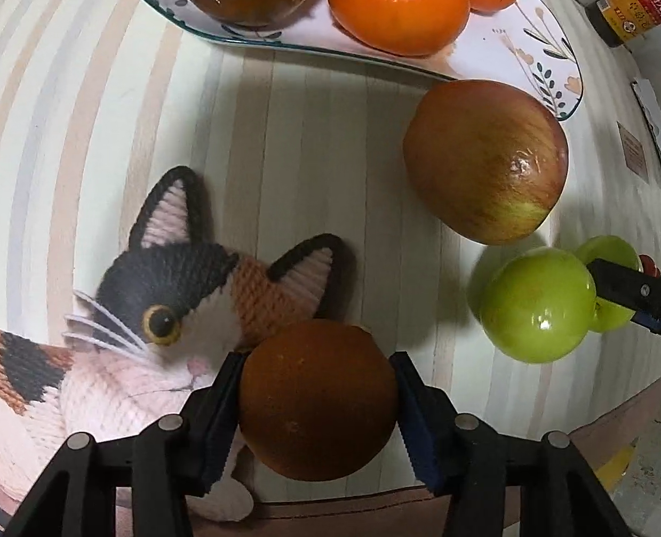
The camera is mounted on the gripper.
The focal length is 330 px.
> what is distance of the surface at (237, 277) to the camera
12.4 cm
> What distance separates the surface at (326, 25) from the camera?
12.5 cm
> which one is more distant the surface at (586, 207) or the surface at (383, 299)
the surface at (586, 207)
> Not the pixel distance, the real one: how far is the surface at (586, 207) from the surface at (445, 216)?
15.4 cm
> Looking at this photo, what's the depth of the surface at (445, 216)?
11.7 cm
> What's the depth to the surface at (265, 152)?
12.6 cm
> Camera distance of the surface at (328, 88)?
13.3 cm
